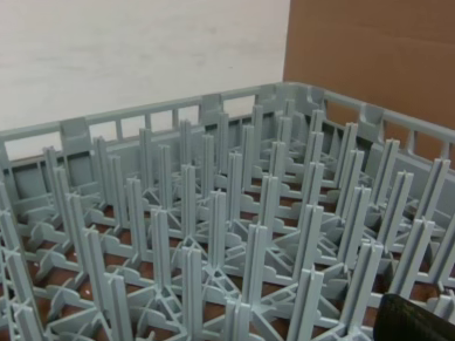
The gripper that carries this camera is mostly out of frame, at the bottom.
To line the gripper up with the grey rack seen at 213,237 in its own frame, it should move 25 millimetres to the right and 102 millimetres down.
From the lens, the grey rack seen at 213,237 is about 329 millimetres away.
